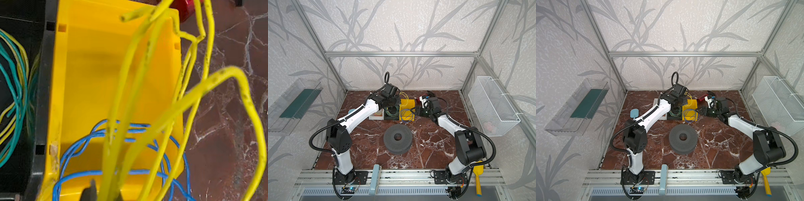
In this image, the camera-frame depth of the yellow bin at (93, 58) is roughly 304 millimeters.
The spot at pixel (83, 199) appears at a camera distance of 91 millimeters.
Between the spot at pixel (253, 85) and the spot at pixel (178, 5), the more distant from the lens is the spot at pixel (253, 85).
